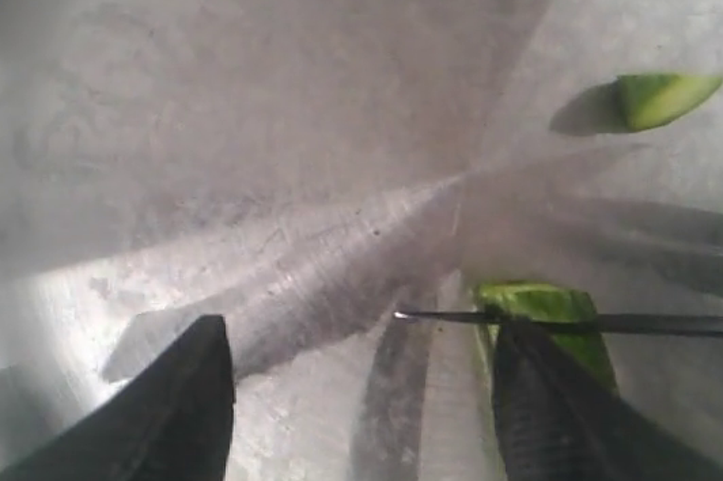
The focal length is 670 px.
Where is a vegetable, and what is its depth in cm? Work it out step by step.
Location: (655, 99)
Opposite edges: (669, 74), (672, 121)
Span in the image = sqrt((672 - 669)^2 + (121 - 74)^2) = 47 px
Real span ≈ 1.2 cm
Depth = focal length * real span / span in the image = 670 * 1.2 / 47 = 17.1 cm
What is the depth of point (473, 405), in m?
0.163
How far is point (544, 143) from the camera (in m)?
0.170
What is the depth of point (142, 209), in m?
0.159
